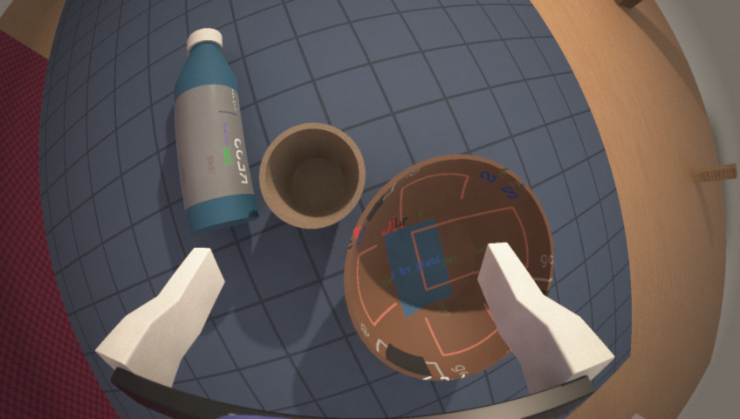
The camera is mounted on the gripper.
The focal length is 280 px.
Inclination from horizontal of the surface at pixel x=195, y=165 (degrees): 3
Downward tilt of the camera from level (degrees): 83
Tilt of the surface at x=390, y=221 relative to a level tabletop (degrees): 52
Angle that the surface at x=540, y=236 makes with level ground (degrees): 78
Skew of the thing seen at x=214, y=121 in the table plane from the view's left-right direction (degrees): 75
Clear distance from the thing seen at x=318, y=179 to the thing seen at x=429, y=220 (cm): 0.6
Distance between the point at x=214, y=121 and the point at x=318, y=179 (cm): 8.3
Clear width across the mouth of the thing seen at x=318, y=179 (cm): 5.2
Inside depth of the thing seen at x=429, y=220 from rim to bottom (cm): 5.4
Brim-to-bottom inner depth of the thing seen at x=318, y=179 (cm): 4.6
